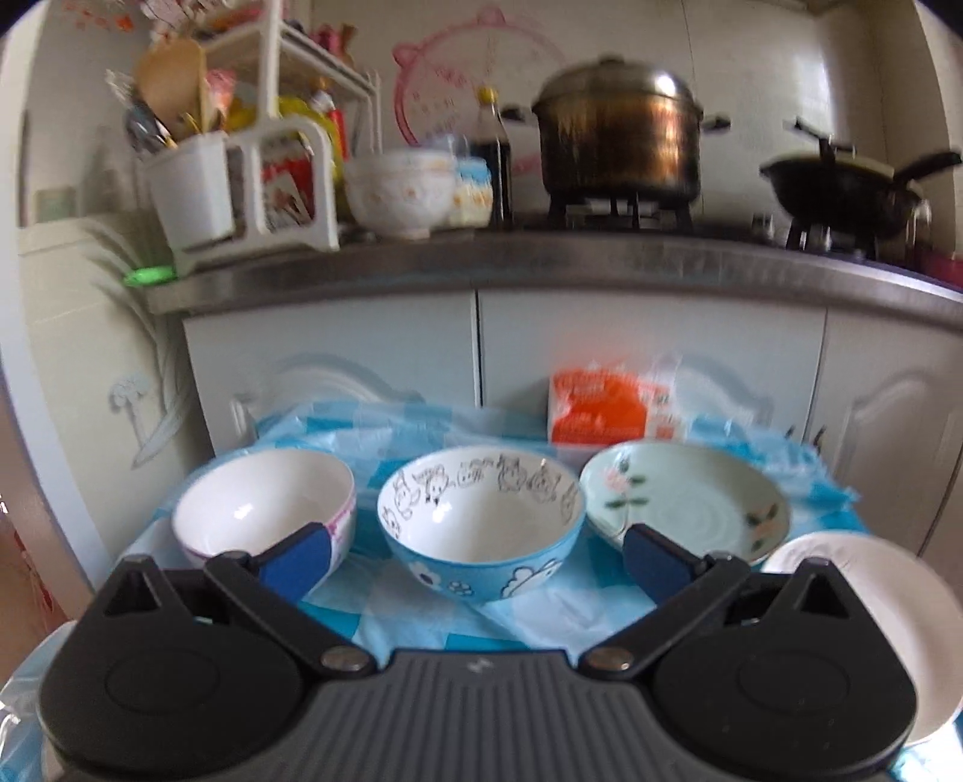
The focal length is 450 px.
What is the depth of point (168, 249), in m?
0.51
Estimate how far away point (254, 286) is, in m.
0.44
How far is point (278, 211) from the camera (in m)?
0.43
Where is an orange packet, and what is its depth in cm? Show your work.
Position in the image: (608, 409)
Edges: (549, 406), (649, 408)
Size in pixels = √((649 - 549)² + (408 - 406)²) = 100 px
Physical size ≈ 9.0 cm
Depth = focal length · physical size / size in pixels = 450 · 9.0 / 100 = 40.5 cm
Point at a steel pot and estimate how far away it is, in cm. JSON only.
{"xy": [620, 145], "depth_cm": 48.4}
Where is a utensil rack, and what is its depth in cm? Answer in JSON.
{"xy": [241, 181], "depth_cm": 41.3}
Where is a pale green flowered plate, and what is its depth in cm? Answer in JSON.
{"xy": [687, 503], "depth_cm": 33.0}
